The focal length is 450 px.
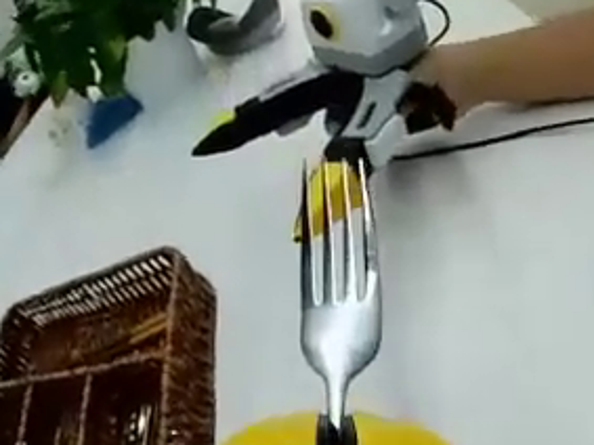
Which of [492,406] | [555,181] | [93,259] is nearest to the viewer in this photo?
[492,406]

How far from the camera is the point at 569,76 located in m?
0.315

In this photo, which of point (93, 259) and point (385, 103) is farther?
point (93, 259)

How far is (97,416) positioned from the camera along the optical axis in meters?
0.288

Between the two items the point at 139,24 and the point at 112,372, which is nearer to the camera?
the point at 112,372

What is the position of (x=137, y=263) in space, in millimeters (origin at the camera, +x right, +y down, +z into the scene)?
(-134, 35, 355)

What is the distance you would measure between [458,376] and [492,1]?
506 mm

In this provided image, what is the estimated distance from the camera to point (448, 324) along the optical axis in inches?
10.47

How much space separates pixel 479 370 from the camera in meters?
0.237

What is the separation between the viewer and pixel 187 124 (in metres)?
0.604

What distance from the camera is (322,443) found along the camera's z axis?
0.089 meters

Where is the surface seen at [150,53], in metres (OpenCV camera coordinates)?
(-0.233, -0.257, 0.626)

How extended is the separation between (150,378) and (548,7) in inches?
82.93

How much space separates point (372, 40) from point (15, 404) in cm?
45.7

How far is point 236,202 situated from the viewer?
438 mm

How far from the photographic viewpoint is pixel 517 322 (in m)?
0.245

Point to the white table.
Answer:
(588, 347)

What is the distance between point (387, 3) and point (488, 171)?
158 millimetres
